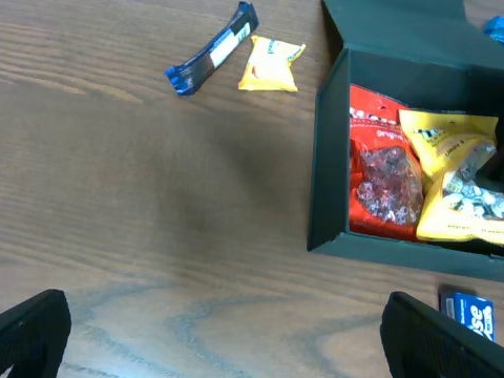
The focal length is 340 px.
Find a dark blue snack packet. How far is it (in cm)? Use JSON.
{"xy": [186, 75], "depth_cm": 35.3}
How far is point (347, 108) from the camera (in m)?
0.293
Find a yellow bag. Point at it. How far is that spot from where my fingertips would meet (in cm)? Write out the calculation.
Where the fingertips would meet: at (220, 310), depth ≈ 9.5 cm
Yellow bag: at (268, 77), depth ≈ 36.4 cm
Forward = object depth − fingertip depth = 36.4 − 9.5 = 26.9 cm
Right of the fingertips ≈ 4.9 cm
Down from the fingertips ≈ -15.4 cm
Distance = √(forward² + right² + down²) = √(26.9² + 4.9² + (-15.4)²) = 31.4 cm
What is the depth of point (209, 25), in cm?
41.2
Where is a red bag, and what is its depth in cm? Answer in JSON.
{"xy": [386, 192], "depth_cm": 30.8}
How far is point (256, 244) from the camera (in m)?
0.325
